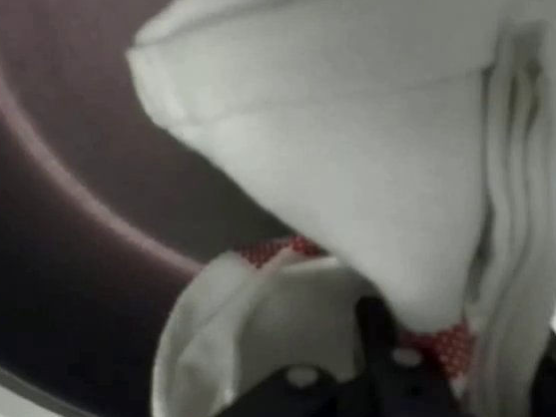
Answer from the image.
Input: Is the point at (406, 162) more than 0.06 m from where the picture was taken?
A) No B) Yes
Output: B
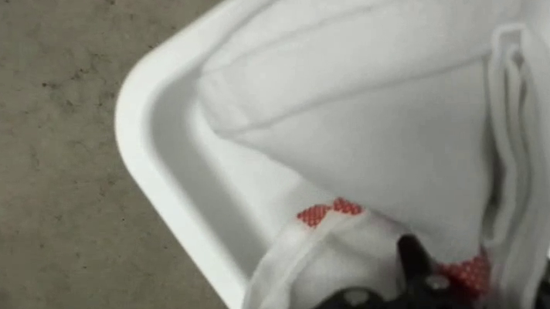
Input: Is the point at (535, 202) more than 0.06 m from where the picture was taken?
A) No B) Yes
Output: B
